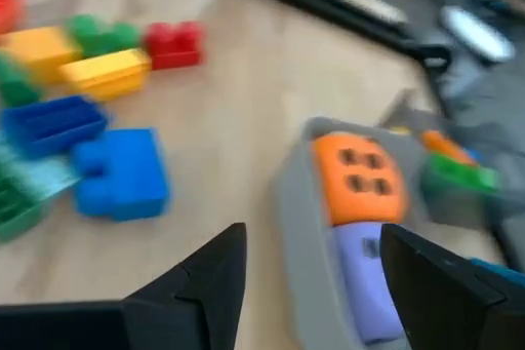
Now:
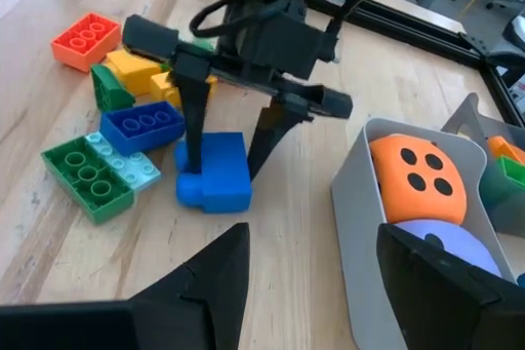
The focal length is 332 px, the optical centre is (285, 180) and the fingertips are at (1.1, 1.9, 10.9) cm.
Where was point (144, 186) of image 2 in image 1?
[57, 195]
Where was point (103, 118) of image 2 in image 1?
[2, 116]
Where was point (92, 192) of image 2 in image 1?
out of view
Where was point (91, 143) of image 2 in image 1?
out of view
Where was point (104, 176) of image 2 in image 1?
[5, 186]
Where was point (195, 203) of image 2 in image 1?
[103, 211]
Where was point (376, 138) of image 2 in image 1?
[317, 136]
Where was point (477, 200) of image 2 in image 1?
[413, 198]
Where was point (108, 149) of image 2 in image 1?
[10, 153]
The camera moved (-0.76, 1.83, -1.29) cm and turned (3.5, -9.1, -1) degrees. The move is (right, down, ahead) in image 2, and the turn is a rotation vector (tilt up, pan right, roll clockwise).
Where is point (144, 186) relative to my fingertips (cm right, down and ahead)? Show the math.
Match in image 1: (57, 195)
Lens distortion: small
Without the rotation = (57, 195) rotated by (-3.5, 9.1, 1) degrees = (126, 210)
Shift in y = 210 - 186 = 24 px
Pixels from centre = 210 - 180 = 30 px
Depth = (focal length · move down - pixels from centre · move ahead) / shift = (332 · 1.83 - 30 · (-1.29)) / 24 = (607.56 - (-38.7)) / 24 = 646.26 / 24 = 26.9 cm
Right of the camera = (x - centre x) · depth / focal length = (144 - 285) · 26.9 / 332 = -11.4 cm
Down from the camera = (y - centre y) · depth / focal length = (186 - 180) · 26.9 / 332 = 0.5 cm
Offset = (right, down, depth) - fingertips = (-11.4, 0.5, 26.9) - (1.1, 1.9, 10.9) = (-12.5, -1.4, 16.0) cm
Between the fingers? no
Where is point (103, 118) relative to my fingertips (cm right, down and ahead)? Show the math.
Match in image 1: (2, 116)
Lens distortion: small
Without the rotation = (2, 116) rotated by (-3.5, 9.1, 1) degrees = (86, 139)
Shift in y = 139 - 118 = 21 px
Pixels from centre = 139 - 180 = -41 px
Depth = (focal length · move down - pixels from centre · move ahead) / shift = (332 · 1.83 - (-41) · (-1.29)) / 21 = (607.56 - 52.89) / 21 = 554.67 / 21 = 26.4 cm
Right of the camera = (x - centre x) · depth / focal length = (103 - 285) · 26.4 / 332 = -14.5 cm
Down from the camera = (y - centre y) · depth / focal length = (118 - 180) · 26.4 / 332 = -4.9 cm
Offset = (right, down, depth) - fingertips = (-14.5, -4.9, 26.4) - (1.1, 1.9, 10.9) = (-15.6, -6.8, 15.5) cm
Between the fingers? no
